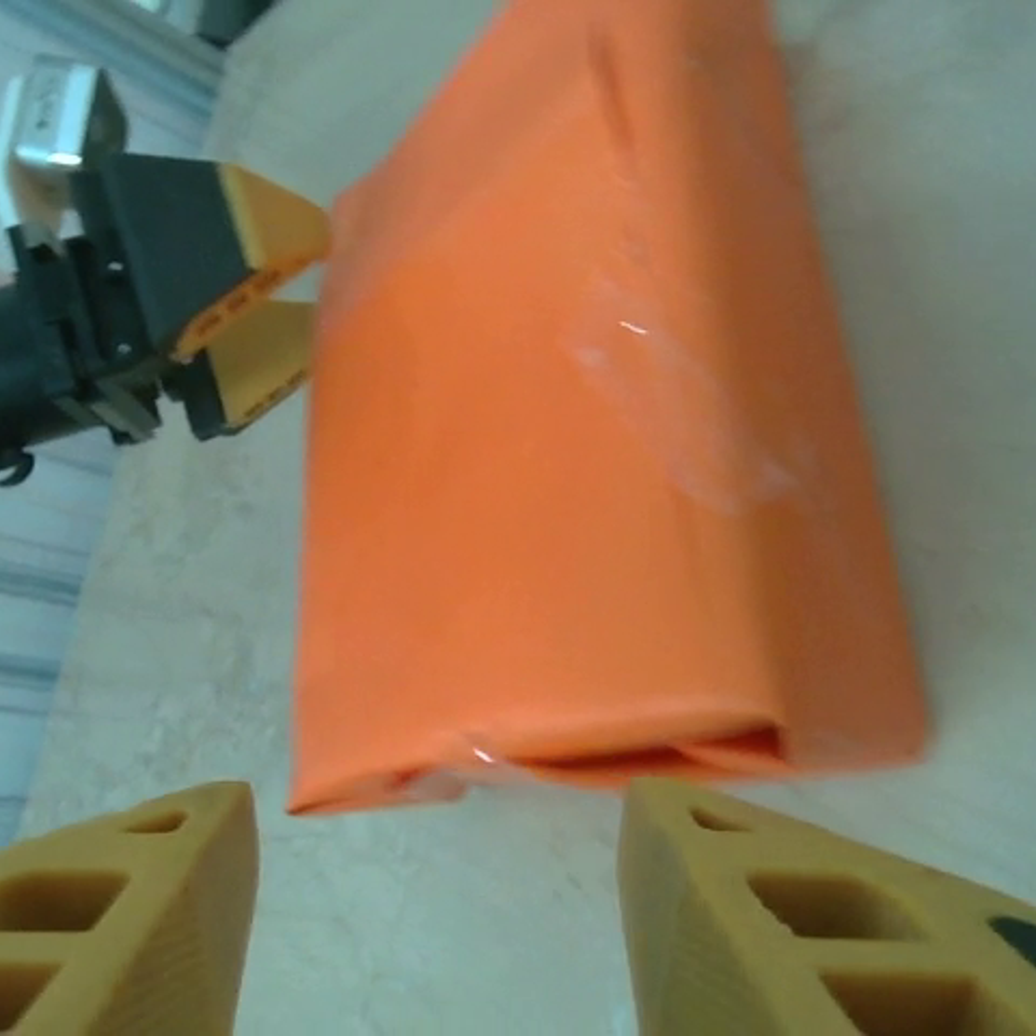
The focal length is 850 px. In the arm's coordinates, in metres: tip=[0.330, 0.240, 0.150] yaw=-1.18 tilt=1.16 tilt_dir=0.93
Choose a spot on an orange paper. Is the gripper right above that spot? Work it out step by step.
Orange paper: pixel (601, 555)
Going straight down, the gripper lands at: (951, 864)
Error right in the picture ≈ -0.021 m
Error up in the picture ≈ 0.054 m
Picture right, in the arm's axes = (cos(yaw), sin(yaw)) = (cos(-1.18), sin(-1.18)) = (0.381, -0.925)
Picture up, in the arm's axes = (-sin(yaw), cos(yaw)) = (0.925, 0.381)
Move = error right * picture right + error up * picture up = -0.021 * (0.381, -0.925) + 0.054 * (0.925, 0.381) = (0.042, 0.040) m
New position = tip + move = (0.330, 0.240) + (0.042, 0.040) = (0.372, 0.280) m
Distance to move = sqrt(0.042^2 + 0.040^2) = 0.058 m
Lined up (within 0.02 m)? 0.058 >= 0.02, so no
